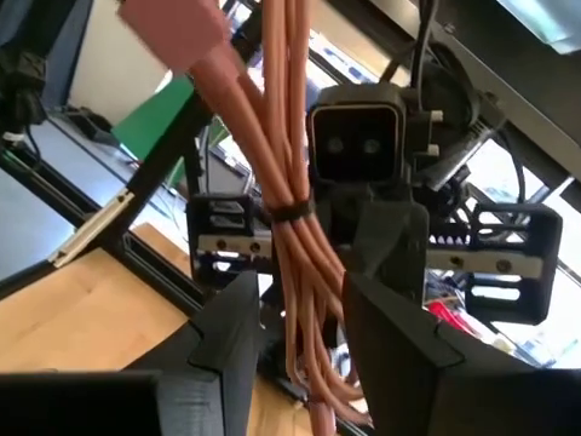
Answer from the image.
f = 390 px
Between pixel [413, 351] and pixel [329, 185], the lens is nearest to pixel [413, 351].
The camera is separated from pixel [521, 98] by 125.2 inches.
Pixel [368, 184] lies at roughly 8.6 inches from the camera.
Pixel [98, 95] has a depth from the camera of 124.3 inches.
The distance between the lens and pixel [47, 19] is 21.0 inches.
